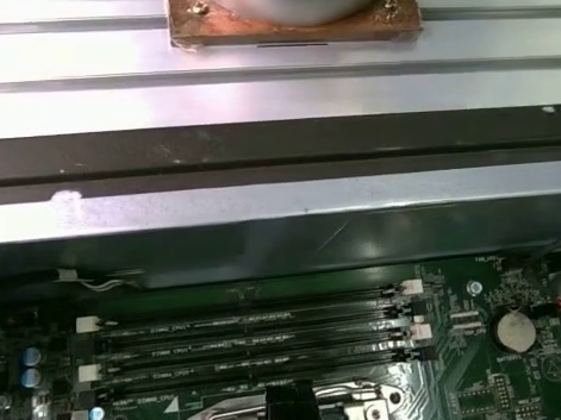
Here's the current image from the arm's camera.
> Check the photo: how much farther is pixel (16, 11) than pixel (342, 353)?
It's 4.9 cm deeper.
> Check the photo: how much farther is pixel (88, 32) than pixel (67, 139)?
It's 19.5 cm deeper.
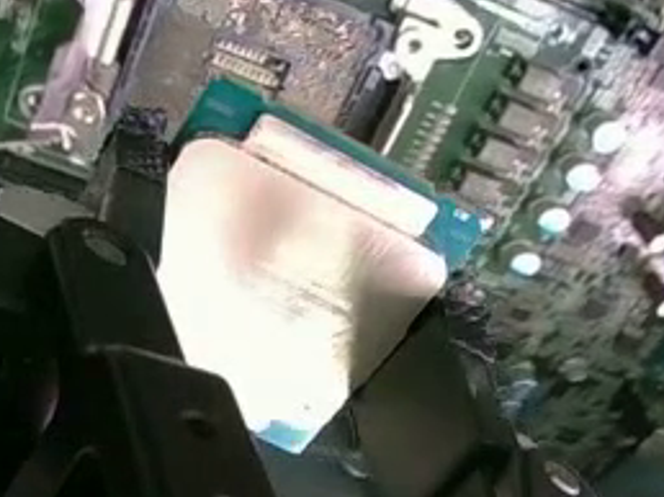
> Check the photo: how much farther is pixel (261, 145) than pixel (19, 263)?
It's 3.1 cm deeper.
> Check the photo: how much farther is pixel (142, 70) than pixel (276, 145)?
It's 11.8 cm deeper.
